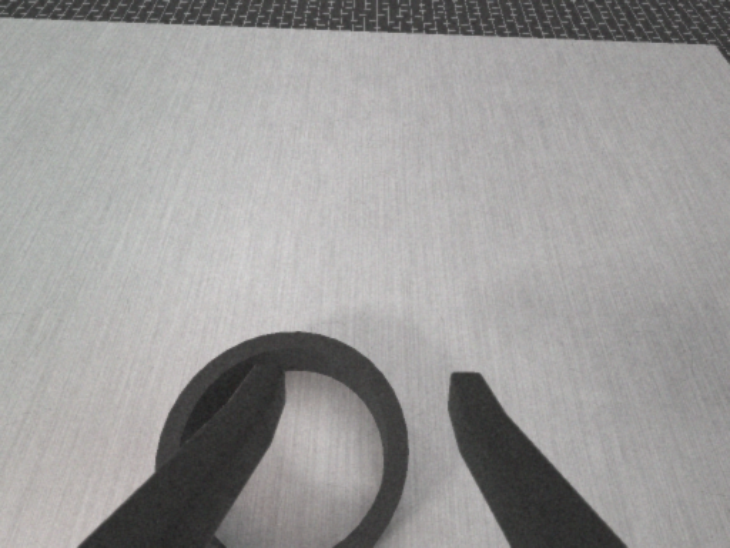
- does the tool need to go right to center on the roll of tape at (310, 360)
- nope
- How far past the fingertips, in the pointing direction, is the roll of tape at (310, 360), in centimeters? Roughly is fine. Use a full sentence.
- The roll of tape at (310, 360) lies ahead of the gripper tips, along the gripper axis, by 6 centimeters.
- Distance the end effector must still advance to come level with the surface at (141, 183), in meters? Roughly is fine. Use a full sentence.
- Only counting the approach direction, the surface at (141, 183) is forward of the fingertip plane by 0.16 meters.
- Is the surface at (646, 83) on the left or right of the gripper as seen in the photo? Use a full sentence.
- With the gripper as reference, the surface at (646, 83) sits to the right.
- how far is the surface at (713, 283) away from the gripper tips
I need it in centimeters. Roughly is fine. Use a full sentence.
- The gap between the jaw tips and the surface at (713, 283) is about 22 centimeters.
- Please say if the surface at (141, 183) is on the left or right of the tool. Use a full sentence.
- To reach the surface at (141, 183), the hand has to go left.
